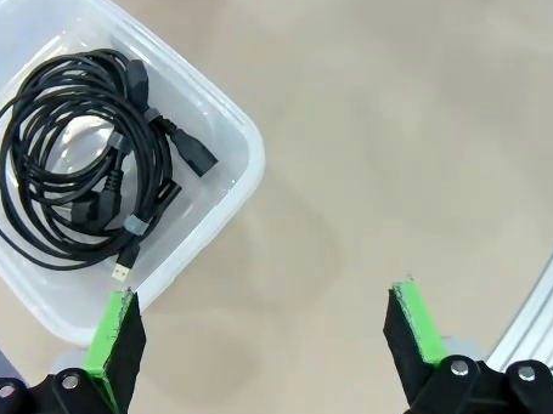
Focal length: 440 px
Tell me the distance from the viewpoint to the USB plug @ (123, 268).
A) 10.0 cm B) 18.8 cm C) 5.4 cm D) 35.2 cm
D) 35.2 cm

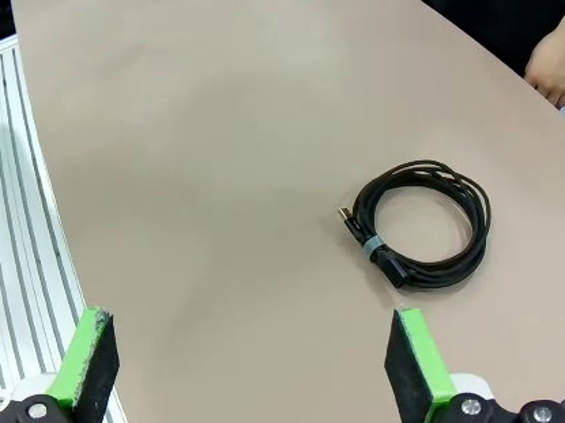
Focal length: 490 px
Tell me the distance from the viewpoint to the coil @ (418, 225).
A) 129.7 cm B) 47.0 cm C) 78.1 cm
B) 47.0 cm

